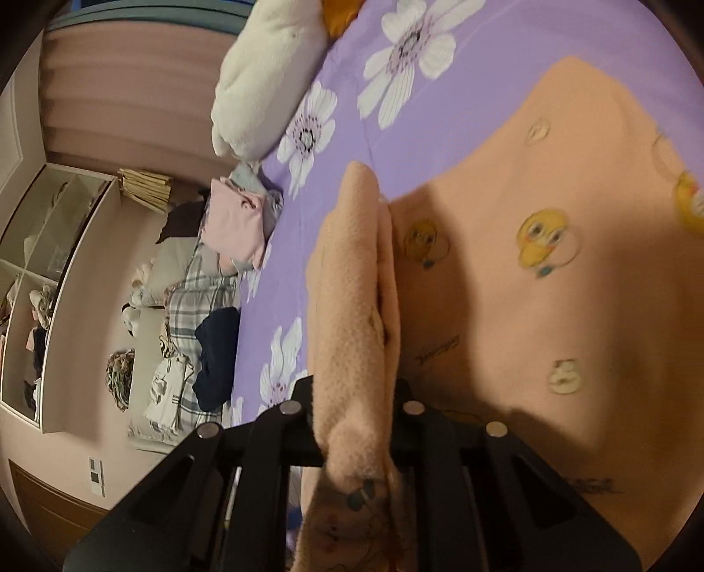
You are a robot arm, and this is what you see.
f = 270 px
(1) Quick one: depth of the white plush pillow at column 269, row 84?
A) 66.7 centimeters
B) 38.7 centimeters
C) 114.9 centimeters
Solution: B) 38.7 centimeters
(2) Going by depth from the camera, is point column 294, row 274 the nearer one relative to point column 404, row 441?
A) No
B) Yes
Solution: A) No
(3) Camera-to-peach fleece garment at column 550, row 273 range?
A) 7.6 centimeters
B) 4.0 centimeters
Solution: A) 7.6 centimeters
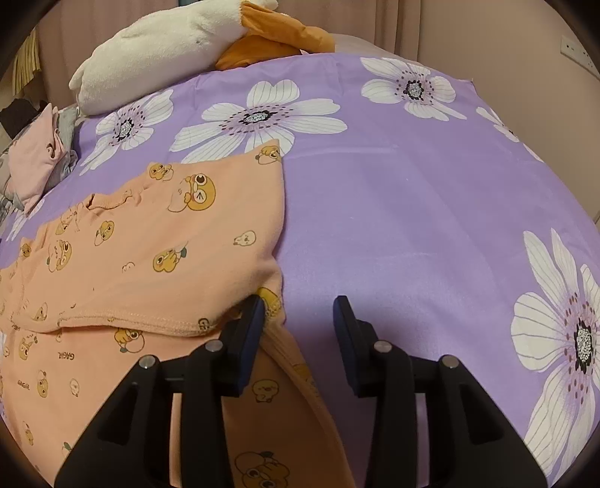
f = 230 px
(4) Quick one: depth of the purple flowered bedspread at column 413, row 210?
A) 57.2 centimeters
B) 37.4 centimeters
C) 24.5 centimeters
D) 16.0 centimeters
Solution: D) 16.0 centimeters
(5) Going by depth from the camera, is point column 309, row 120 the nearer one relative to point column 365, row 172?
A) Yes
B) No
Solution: B) No
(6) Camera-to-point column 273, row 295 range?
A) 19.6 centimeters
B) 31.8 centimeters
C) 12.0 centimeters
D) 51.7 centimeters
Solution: C) 12.0 centimeters
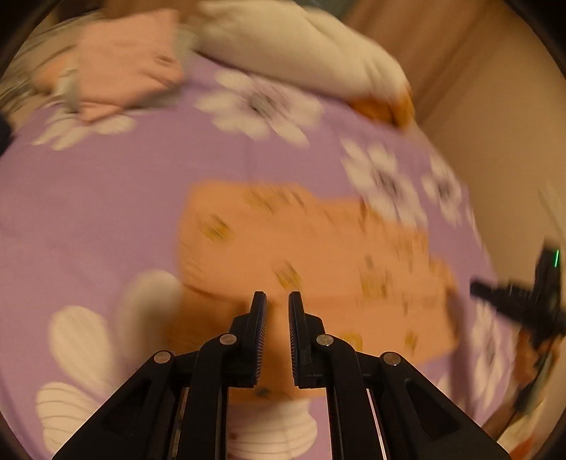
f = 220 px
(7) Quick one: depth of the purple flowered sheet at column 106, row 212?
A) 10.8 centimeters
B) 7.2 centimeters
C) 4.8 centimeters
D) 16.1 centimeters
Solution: D) 16.1 centimeters
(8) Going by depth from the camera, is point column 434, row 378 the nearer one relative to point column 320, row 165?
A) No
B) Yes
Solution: B) Yes
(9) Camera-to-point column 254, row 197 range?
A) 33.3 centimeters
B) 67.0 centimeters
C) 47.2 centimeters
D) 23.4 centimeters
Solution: D) 23.4 centimeters
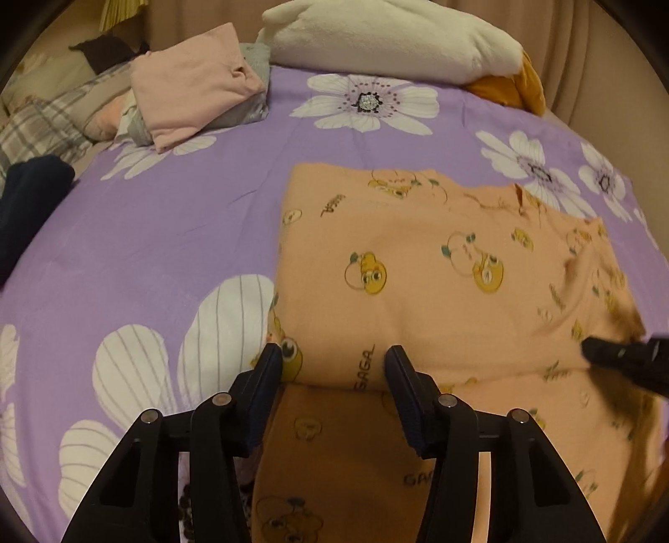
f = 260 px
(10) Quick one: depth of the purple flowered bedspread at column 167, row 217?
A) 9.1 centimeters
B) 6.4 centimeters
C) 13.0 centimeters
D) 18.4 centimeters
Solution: D) 18.4 centimeters
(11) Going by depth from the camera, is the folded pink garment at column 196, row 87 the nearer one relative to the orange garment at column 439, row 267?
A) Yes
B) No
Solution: B) No
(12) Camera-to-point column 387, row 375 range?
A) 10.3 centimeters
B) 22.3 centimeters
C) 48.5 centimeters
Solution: A) 10.3 centimeters
